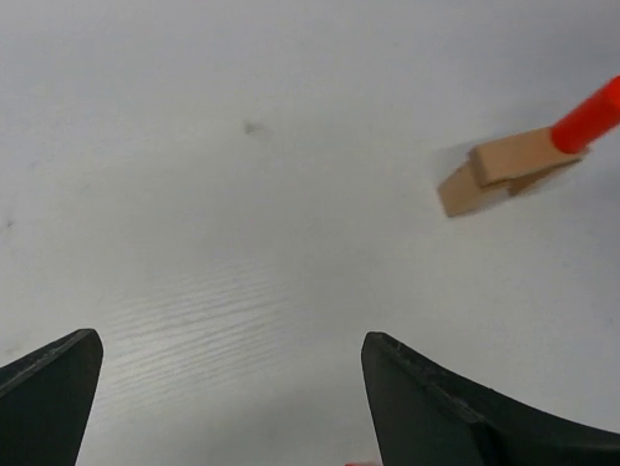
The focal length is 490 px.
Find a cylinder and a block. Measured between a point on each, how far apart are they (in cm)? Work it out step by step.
Cylinder: at (599, 114), depth ≈ 27.6 cm
Block: at (496, 172), depth ≈ 30.7 cm
Gap in the image plane ≈ 5.1 cm
Depth gap = 30.7 - 27.6 = 3.1 cm
Distance = √(gap in the image plane² + depth gap²) = √(5.1² + 3.1²) = 6.0 cm
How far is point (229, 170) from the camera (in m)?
0.364
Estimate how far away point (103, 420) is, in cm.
32.7
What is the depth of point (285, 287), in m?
0.350
